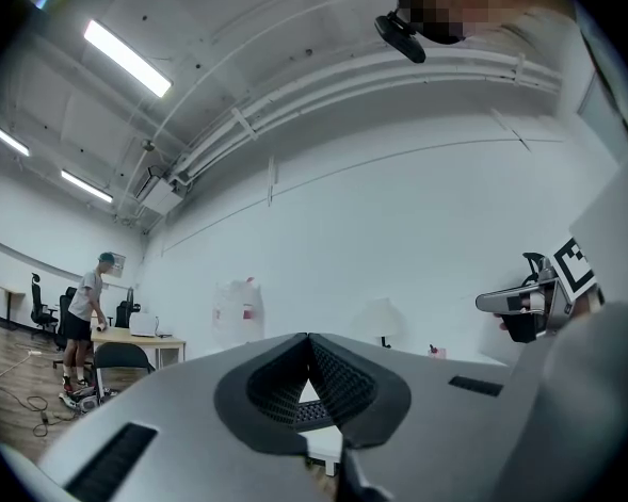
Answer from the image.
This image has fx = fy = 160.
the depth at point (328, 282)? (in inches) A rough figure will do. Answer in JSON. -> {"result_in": 39}
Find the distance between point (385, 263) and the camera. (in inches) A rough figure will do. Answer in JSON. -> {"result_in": 35}
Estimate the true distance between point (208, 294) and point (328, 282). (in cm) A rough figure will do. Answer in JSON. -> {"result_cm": 127}
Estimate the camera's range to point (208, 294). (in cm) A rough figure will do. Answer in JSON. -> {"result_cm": 144}
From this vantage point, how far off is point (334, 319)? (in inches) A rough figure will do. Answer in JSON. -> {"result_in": 36}
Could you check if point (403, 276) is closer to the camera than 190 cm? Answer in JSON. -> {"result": true}
